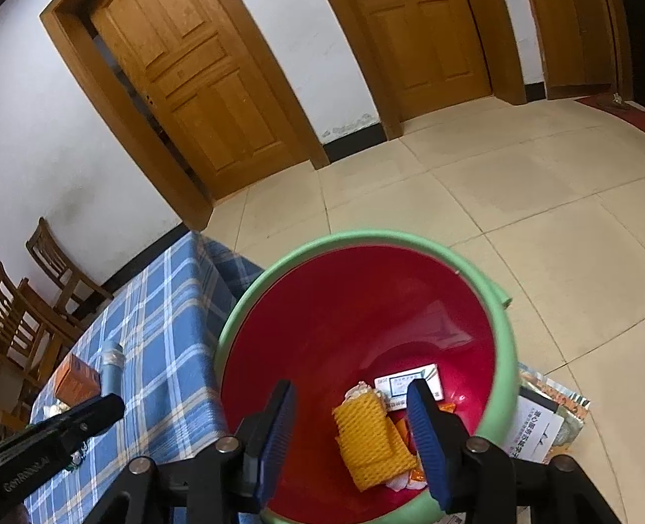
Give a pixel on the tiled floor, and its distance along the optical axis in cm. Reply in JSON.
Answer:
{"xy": [574, 242], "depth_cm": 69.9}

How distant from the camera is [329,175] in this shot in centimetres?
161.4

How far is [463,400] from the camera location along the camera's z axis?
328mm

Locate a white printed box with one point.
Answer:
[403,382]

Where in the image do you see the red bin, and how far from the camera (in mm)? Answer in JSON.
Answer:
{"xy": [298, 342], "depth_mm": 324}

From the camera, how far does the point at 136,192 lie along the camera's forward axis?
166.1cm

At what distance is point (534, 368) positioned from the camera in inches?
21.18

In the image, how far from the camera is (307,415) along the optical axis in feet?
1.11

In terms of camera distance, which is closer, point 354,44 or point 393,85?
point 354,44

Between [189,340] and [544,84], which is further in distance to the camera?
[544,84]

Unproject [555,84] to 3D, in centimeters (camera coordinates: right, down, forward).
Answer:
(144.3, -125.5, 133.0)

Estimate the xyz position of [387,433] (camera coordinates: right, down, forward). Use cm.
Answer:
(7.2, 19.3, 30.4)

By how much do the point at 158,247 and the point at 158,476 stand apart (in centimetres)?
218.5

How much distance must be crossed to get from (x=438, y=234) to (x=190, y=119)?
5.493 ft

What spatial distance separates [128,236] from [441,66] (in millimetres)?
2323

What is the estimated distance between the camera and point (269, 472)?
70 millimetres

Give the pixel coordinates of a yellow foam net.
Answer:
(369, 437)

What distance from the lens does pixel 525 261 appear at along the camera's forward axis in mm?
743

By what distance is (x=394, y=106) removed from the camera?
1.57 m

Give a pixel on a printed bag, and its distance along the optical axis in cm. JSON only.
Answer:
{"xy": [544, 422], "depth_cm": 26.0}

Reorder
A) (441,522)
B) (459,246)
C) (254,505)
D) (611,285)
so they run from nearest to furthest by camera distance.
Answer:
(254,505) < (441,522) < (611,285) < (459,246)

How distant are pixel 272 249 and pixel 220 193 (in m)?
0.99
